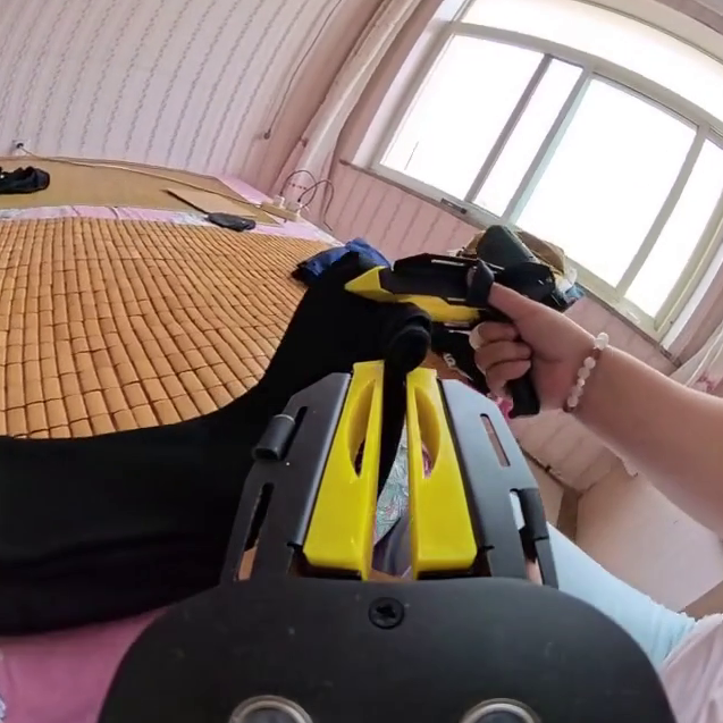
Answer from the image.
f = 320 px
The actual distance between the spot at pixel column 150, row 206 and the spot at pixel column 188, row 161 is close to 1.15 m.
The estimated depth of the spot at pixel column 581, row 535 from the camera is 1.24 m.
Seen from the camera, the spot at pixel column 579, row 219 lies at a depth of 1.49 m.
The distance between the lens and the spot at pixel column 188, row 161 is 1.72 m.
From the camera's viewpoint, the closer of the spot at pixel column 549, row 349 and the spot at pixel column 150, row 206 is the spot at pixel column 549, row 349.
The spot at pixel column 187, row 228 lies at roughly 0.90 m from the camera.
Relative to the camera, the spot at pixel column 402, row 109 sits at a depth of 1.95 m.
Going straight from the spot at pixel column 187, row 228 to the spot at pixel column 579, row 219 covers 1.96 m.
